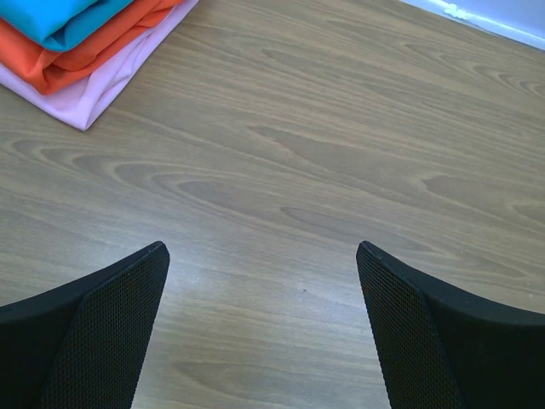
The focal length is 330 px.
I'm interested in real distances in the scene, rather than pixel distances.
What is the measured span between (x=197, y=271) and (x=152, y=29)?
23.5cm

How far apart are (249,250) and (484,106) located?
1.075 feet

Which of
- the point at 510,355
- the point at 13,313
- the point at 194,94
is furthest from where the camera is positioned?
the point at 194,94

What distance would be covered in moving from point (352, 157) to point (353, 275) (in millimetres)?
119

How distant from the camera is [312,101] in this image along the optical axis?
1.143 feet

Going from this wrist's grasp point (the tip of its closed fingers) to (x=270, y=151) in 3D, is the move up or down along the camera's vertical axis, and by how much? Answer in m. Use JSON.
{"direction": "up", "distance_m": 0.074}

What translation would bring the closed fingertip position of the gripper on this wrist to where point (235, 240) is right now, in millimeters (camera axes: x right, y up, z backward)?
(-28, -10, -146)

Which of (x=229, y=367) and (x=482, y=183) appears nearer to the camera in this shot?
(x=229, y=367)

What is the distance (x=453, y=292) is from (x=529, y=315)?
2.0 centimetres

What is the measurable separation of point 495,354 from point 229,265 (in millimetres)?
245

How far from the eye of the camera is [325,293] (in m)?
0.30

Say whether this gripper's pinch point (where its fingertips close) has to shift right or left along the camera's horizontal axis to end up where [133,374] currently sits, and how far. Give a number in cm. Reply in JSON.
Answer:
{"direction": "left", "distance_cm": 4.2}

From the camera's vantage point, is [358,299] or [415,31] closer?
[358,299]

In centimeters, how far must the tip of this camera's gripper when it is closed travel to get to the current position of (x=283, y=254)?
15.3

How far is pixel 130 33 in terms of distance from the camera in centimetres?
29.7

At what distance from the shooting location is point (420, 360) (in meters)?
0.09

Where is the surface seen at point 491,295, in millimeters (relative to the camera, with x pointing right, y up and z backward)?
(214, -85, -326)

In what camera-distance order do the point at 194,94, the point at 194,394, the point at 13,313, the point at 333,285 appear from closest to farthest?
the point at 13,313, the point at 194,394, the point at 333,285, the point at 194,94

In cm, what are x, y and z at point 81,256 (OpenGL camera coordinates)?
(-15.7, -3.9, -26.9)

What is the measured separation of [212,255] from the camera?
28.8 cm

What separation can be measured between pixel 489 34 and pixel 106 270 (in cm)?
52.1

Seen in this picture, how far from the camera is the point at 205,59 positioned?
1.113 ft

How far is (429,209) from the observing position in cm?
33.9

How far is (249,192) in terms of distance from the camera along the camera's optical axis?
0.31 meters

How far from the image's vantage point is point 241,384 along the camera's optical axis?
0.869 feet

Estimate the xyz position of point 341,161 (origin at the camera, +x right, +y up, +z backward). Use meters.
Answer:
(0.067, 0.047, -0.335)

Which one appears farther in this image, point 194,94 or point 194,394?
point 194,94
